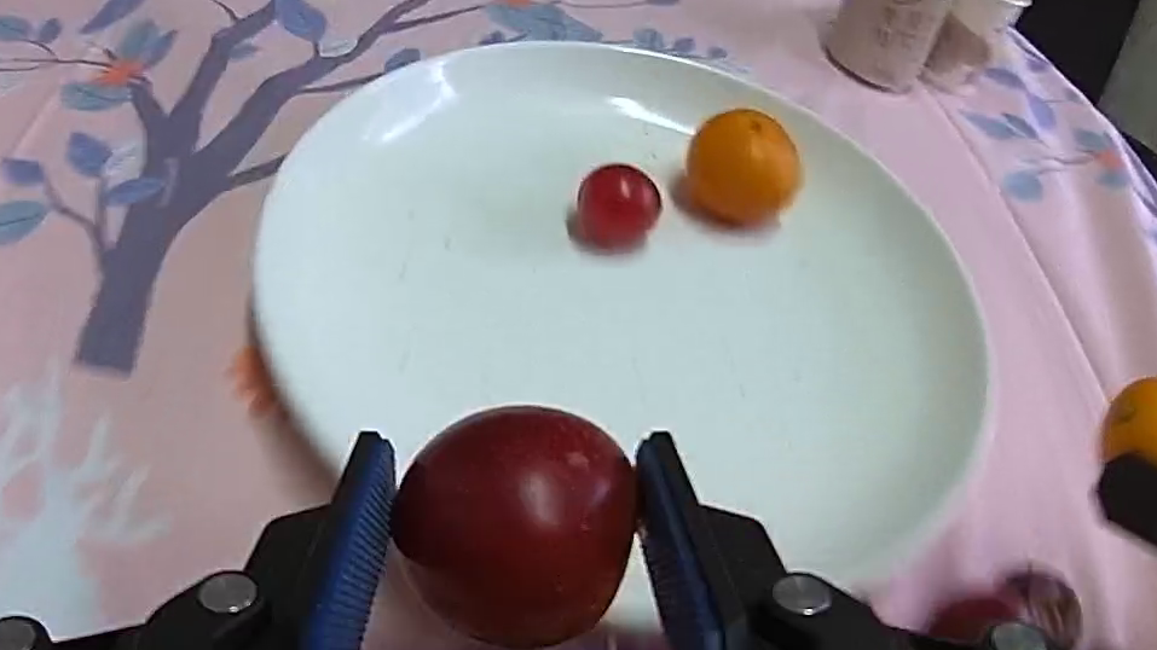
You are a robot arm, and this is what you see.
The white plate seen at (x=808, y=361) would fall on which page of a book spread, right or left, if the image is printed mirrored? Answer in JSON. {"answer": "left"}
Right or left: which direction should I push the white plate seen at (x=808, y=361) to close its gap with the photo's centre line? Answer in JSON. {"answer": "left"}
